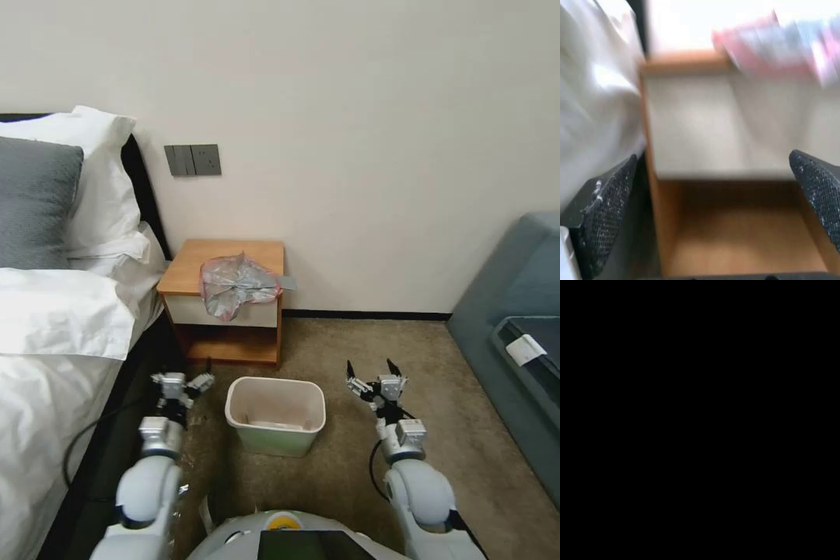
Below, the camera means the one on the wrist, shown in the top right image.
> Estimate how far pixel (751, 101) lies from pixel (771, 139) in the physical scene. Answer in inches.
About 2.5 inches
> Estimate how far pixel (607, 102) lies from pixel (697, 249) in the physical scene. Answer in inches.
About 14.7 inches
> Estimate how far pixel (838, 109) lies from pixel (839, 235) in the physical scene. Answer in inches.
About 11.4 inches
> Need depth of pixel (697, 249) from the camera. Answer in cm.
About 52.6 centimetres
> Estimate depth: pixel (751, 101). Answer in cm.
About 31.9 centimetres
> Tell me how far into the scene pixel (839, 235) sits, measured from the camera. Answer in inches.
About 3.3 inches
